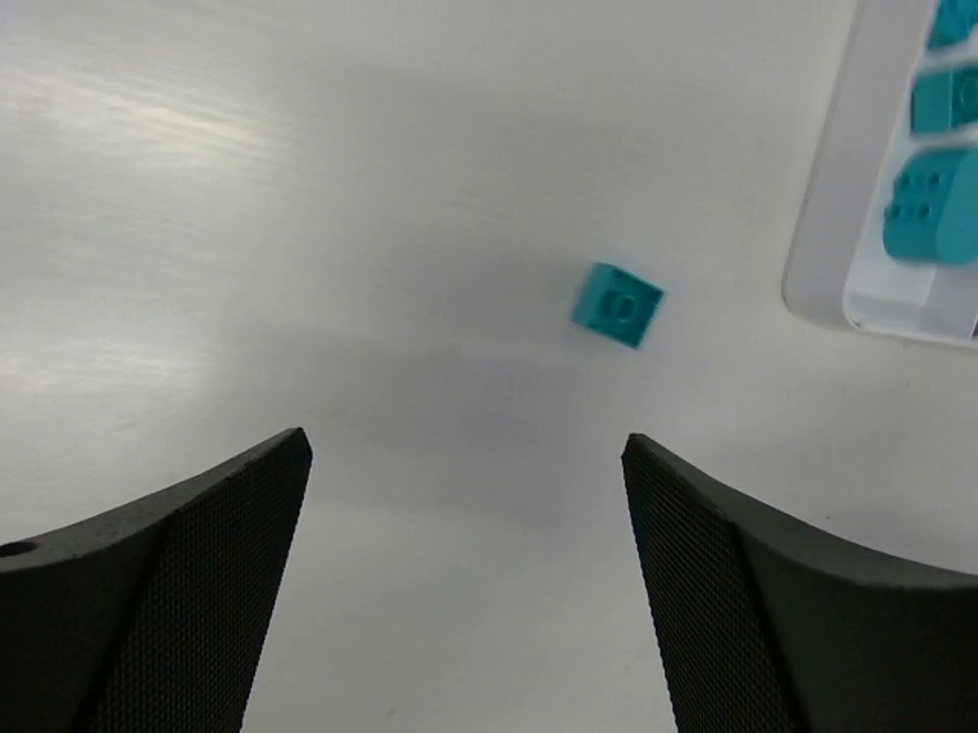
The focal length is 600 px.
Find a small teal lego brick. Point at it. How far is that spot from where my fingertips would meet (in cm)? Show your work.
Where the fingertips would meet: pixel (462, 441), depth ≈ 14.9 cm
Small teal lego brick: pixel (945, 95), depth ≈ 29.5 cm
Forward = object depth - fingertip depth = 29.5 - 14.9 = 14.6 cm
Right of the fingertips ≈ 23.5 cm
Down from the fingertips ≈ -15.5 cm
Straight-line distance = √(forward² + right² + down²) = √(14.6² + 23.5² + (-15.5)²) = 31.7 cm
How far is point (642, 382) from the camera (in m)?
0.314
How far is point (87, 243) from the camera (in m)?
0.232
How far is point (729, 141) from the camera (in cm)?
29.4
